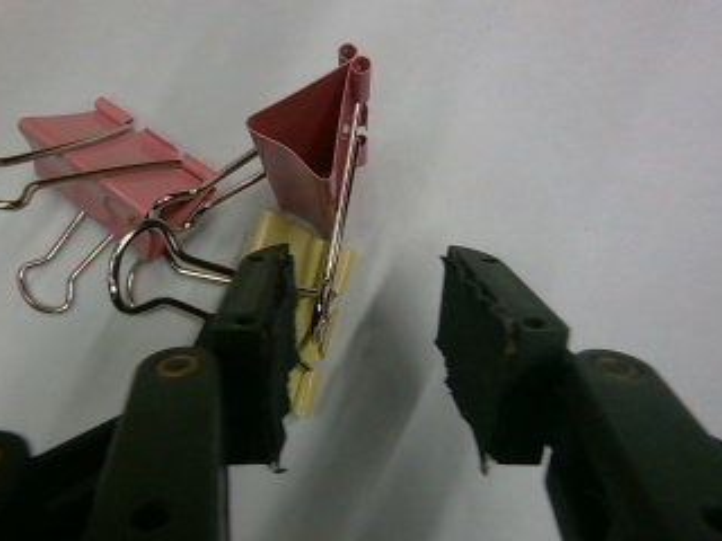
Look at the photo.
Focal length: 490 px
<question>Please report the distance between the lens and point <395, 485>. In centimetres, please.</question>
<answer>About 11.7 centimetres.</answer>
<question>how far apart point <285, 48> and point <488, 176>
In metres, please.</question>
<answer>About 0.069 metres.</answer>
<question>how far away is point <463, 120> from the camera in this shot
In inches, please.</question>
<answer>About 5.4 inches.</answer>
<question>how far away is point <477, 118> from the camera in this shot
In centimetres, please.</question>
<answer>About 13.8 centimetres.</answer>
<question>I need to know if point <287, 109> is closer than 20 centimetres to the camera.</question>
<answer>Yes.</answer>
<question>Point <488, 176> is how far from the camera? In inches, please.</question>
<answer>About 5.3 inches.</answer>
